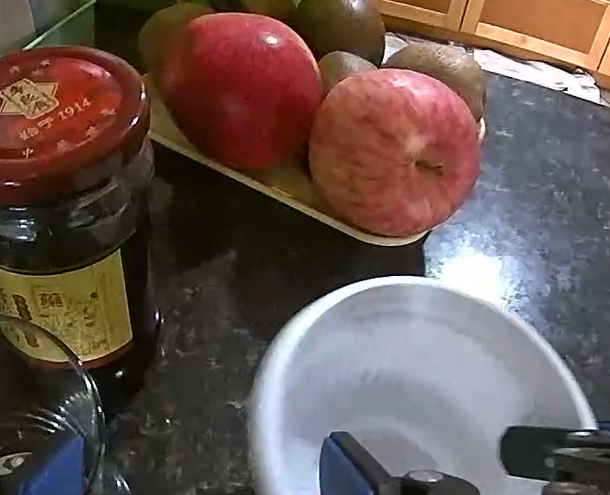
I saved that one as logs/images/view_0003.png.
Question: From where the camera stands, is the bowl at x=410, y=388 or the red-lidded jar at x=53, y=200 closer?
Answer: the red-lidded jar

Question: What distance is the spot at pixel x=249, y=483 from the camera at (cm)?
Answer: approx. 23.8 cm

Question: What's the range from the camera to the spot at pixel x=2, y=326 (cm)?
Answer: approx. 20.5 cm

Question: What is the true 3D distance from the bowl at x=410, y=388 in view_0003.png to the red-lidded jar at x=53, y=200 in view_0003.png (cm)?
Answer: approx. 14.7 cm

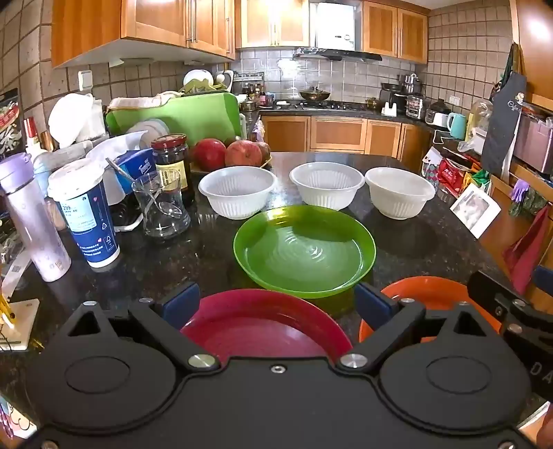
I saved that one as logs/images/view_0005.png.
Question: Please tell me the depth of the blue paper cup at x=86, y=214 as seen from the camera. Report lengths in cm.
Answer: approx. 26.9 cm

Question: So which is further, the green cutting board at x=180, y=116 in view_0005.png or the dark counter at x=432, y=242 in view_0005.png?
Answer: the green cutting board

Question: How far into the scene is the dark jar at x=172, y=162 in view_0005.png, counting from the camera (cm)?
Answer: approx. 41.3 cm

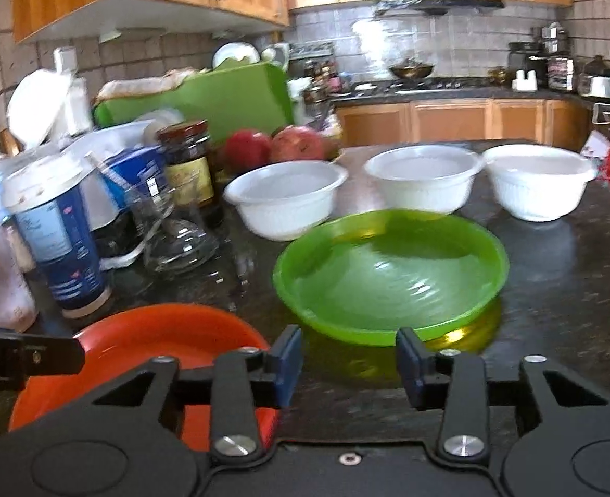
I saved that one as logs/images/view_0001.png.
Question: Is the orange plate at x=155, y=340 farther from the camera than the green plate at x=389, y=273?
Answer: no

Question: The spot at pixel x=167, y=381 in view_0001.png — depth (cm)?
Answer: approx. 8.0 cm

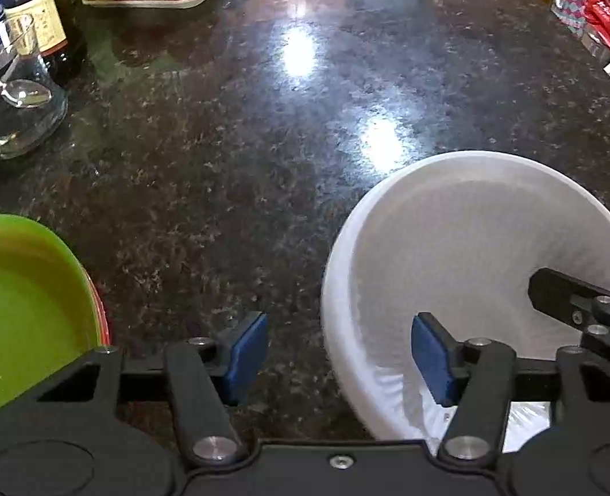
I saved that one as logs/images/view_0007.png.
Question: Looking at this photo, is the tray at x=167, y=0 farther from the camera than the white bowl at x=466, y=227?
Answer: yes

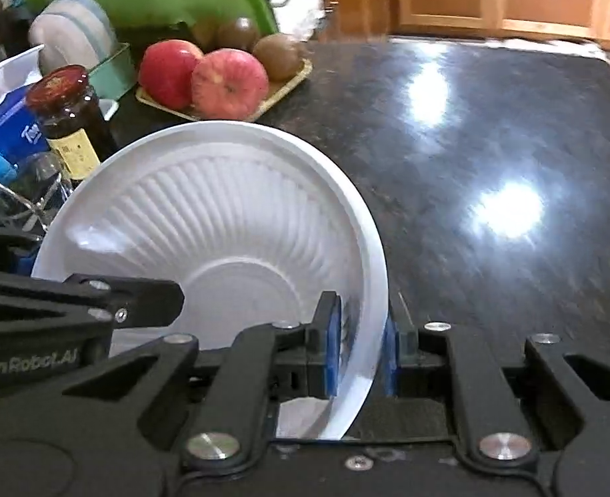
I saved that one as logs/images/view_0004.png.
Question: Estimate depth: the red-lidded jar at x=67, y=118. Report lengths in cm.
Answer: approx. 41.6 cm

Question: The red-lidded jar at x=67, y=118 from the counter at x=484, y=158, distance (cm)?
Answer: approx. 39.7 cm

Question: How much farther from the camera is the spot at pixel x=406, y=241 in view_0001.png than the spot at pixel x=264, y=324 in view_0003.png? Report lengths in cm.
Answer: 7.8 cm

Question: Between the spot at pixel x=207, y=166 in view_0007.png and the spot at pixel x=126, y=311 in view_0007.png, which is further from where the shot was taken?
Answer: the spot at pixel x=207, y=166 in view_0007.png

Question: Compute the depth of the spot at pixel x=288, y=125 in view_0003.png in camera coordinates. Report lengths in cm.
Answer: approx. 31.4 cm

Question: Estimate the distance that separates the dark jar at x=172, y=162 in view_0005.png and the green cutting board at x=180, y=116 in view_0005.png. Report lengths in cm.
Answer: approx. 30.5 cm

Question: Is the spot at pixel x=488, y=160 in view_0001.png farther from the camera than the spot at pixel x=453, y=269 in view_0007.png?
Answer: yes

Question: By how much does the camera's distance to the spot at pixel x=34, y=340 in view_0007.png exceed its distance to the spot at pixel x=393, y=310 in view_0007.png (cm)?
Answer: approx. 2.5 cm

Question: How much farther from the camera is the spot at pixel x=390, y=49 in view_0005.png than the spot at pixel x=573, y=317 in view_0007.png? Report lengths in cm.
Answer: 201.7 cm

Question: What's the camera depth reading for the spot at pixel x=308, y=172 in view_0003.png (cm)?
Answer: approx. 33.7 cm

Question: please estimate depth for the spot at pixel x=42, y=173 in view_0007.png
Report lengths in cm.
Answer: approx. 26.8 cm

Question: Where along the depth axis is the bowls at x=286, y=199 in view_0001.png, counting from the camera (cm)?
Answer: approx. 36.1 cm

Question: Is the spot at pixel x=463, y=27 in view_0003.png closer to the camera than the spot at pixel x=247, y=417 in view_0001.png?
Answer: no

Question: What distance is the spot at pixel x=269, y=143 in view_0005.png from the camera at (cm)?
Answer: approx. 258.8 cm

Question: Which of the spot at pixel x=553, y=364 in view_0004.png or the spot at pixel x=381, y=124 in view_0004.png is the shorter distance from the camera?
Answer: the spot at pixel x=553, y=364 in view_0004.png

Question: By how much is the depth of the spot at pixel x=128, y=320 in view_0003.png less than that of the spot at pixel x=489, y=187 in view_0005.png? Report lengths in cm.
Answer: 104.2 cm

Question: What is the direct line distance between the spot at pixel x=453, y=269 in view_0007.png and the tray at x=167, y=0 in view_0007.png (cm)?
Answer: approx. 40.7 cm

